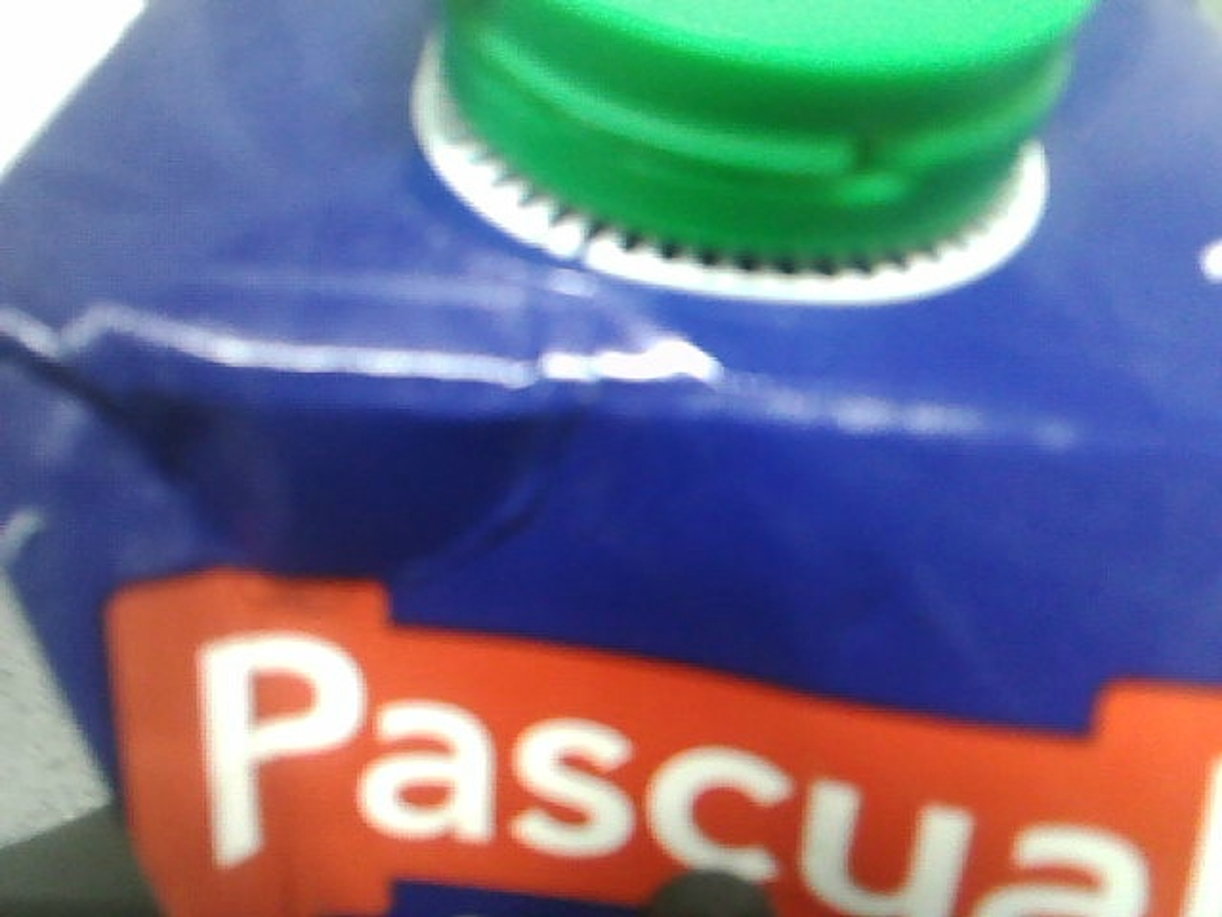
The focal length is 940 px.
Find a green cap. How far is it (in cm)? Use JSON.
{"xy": [745, 79], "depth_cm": 3.3}
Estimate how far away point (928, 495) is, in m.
0.032
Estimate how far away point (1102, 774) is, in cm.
3.5
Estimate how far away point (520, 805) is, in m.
0.037
